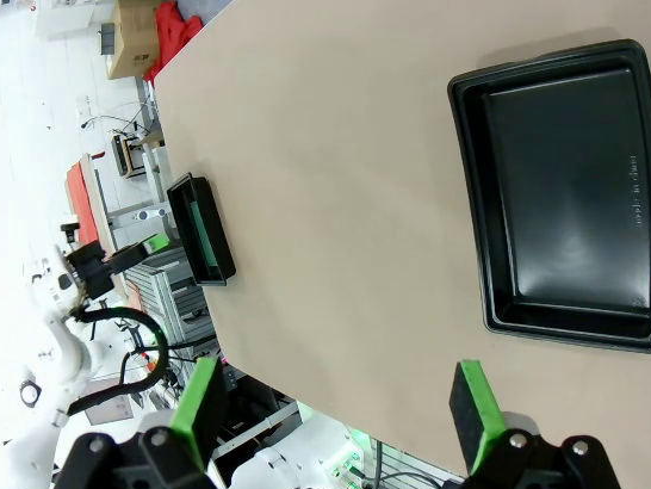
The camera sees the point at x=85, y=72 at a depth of two hundred seventy-eight centimetres.
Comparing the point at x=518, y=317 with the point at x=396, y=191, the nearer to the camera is the point at x=518, y=317.
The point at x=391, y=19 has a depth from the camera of thirty-two centimetres.
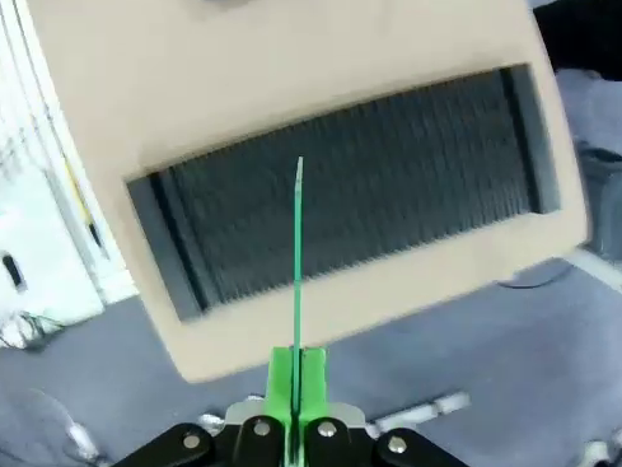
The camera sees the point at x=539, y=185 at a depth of fifty centimetres.
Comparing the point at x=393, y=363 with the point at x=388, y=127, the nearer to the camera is the point at x=388, y=127.
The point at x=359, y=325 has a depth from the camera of fifty-seven centimetres.
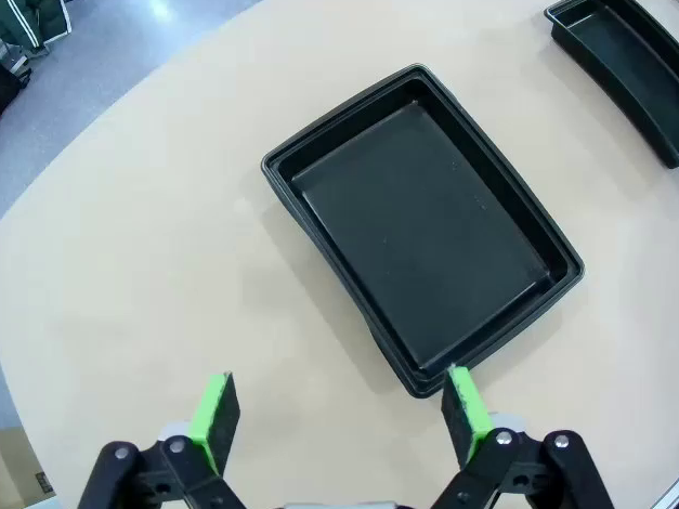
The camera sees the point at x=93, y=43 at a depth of one hundred fifty-one centimetres.
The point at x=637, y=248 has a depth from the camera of twenty-four centimetres.
